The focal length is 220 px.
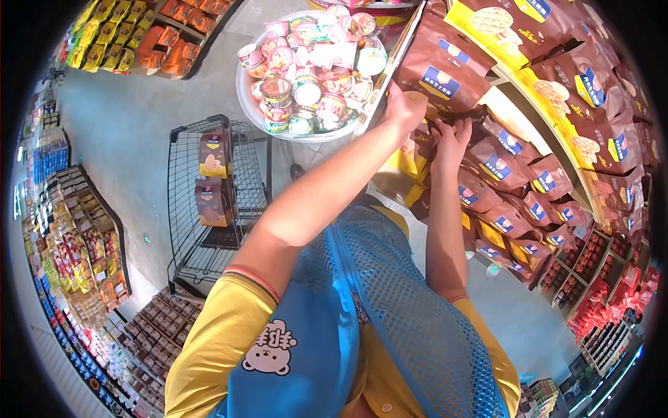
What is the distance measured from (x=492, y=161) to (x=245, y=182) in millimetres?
1017

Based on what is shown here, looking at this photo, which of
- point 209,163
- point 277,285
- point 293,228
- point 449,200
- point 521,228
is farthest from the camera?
point 209,163

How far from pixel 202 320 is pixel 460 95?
55.9cm

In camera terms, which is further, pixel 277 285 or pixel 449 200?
pixel 449 200

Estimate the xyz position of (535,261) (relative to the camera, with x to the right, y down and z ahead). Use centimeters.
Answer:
(77.2, 17.1, 56.4)

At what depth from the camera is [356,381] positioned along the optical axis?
15.7 cm

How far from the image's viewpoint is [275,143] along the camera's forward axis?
1.481 m

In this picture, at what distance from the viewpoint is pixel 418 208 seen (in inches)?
23.22

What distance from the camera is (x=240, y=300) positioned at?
19.2cm

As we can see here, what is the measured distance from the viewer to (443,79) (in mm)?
329

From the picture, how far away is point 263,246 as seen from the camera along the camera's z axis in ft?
0.773

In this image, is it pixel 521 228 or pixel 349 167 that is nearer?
pixel 349 167

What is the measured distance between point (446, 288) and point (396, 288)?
20.4 centimetres

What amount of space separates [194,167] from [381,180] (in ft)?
3.015

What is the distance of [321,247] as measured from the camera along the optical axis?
1.054ft

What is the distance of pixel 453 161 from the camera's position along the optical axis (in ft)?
1.115

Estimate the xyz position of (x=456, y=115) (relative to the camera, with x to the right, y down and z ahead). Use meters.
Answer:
(0.334, -0.290, 0.496)

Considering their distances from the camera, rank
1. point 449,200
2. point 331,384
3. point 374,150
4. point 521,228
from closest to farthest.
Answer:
point 331,384
point 374,150
point 449,200
point 521,228

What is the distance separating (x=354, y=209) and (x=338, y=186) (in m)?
0.248

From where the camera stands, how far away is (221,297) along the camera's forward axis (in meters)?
0.193

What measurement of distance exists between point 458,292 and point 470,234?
0.194 m

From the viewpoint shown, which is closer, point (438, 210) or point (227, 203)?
point (438, 210)

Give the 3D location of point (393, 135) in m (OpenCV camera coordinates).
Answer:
(0.080, -0.121, 0.294)
